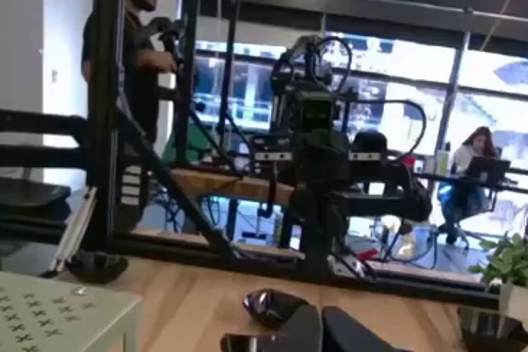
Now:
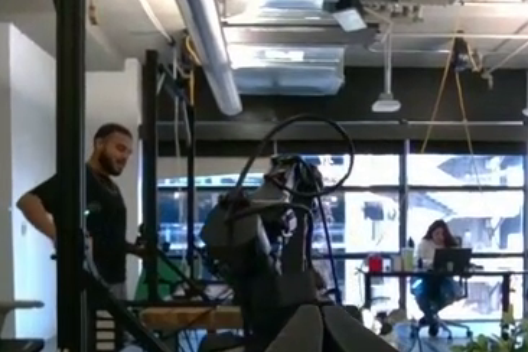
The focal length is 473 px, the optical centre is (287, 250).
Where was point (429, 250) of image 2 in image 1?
[465, 156]
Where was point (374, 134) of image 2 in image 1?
[433, 21]
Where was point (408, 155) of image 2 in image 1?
[466, 50]
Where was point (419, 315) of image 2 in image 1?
[440, 221]
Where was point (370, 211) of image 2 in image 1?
[410, 109]
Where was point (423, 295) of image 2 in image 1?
[449, 201]
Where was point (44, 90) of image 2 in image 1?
out of view
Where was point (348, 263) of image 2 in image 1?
hidden
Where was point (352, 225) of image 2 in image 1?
[389, 121]
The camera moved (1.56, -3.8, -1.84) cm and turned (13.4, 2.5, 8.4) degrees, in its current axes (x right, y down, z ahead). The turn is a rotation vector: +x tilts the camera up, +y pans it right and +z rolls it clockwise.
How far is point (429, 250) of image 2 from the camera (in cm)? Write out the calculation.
Match in image 1: (465, 156)
Lens distortion: small
With the camera's turn undone = (465, 156) rotated by (-13.4, -2.5, -8.4) degrees = (431, 246)
Parallax in y = 246 - 250 = -4 px, too small to triangulate
Depth by eye ≈ 434.5 cm
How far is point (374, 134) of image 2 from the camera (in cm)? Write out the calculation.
Match in image 1: (433, 21)
Lens distortion: small
With the camera's turn undone = (433, 21) rotated by (-13.4, -2.5, -8.4) degrees = (376, 132)
Parallax in x = 376 - 374 = 2 px, too small to triangulate
Depth by eye ≈ 467.8 cm
